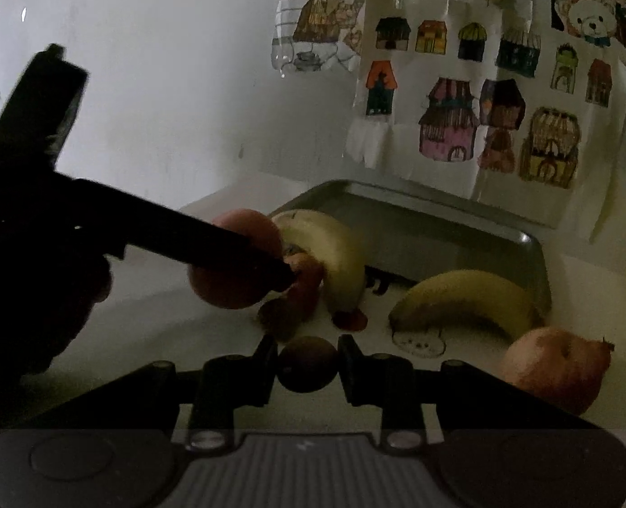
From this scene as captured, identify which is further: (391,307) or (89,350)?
(391,307)

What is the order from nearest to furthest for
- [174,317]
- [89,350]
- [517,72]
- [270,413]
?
[270,413]
[89,350]
[174,317]
[517,72]

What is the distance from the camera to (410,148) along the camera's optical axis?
1.394ft

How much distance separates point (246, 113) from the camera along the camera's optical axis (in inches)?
20.64

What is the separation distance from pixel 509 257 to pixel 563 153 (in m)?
0.161

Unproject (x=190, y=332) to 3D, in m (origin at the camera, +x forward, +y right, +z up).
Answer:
(0.230, -0.090, -0.058)

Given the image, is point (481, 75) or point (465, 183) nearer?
point (481, 75)

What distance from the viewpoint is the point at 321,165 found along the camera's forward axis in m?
0.506

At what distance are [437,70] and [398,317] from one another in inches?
12.78

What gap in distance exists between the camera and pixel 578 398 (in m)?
0.127

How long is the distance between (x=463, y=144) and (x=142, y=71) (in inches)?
25.71

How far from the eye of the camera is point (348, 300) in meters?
0.243

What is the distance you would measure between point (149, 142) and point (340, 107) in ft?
1.500

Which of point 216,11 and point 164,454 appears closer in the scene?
point 164,454

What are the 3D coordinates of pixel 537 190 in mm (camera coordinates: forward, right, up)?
(362, 295, 84)

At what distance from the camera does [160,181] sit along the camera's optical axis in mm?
693

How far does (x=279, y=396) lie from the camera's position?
187 mm

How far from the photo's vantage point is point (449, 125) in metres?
0.388

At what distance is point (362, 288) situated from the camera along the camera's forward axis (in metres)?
0.251

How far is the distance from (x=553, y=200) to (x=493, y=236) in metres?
0.102

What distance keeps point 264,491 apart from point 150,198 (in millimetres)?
812

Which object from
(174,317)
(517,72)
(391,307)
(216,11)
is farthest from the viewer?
(216,11)

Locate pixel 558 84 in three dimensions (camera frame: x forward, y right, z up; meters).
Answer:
(0.294, 0.308, 0.214)
